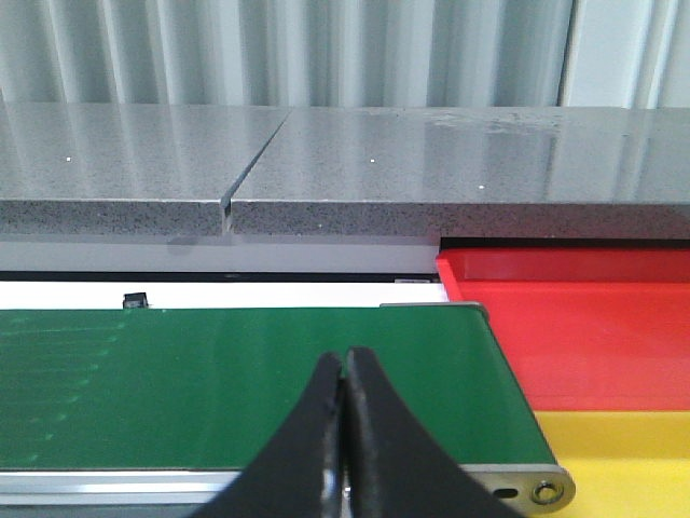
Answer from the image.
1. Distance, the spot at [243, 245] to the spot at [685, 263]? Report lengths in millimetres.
459
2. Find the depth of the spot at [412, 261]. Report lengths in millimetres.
570
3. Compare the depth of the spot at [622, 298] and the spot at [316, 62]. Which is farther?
spot at [316, 62]
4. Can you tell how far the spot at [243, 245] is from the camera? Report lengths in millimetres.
562
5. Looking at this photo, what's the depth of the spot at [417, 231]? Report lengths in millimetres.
538
